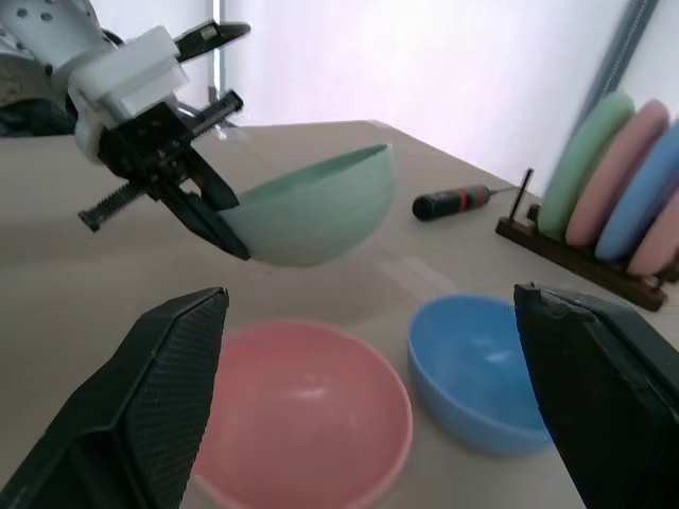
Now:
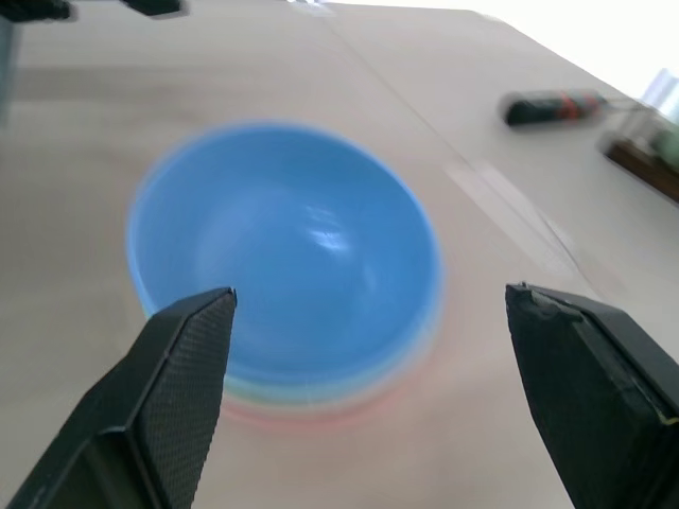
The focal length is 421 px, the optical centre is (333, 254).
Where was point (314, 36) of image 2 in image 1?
hidden
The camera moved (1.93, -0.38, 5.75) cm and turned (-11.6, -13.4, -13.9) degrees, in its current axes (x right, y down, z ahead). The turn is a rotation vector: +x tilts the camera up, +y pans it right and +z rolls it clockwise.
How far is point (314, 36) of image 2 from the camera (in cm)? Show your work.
In image 1: hidden, so can't triangulate
Estimated depth ~ 54.0 cm
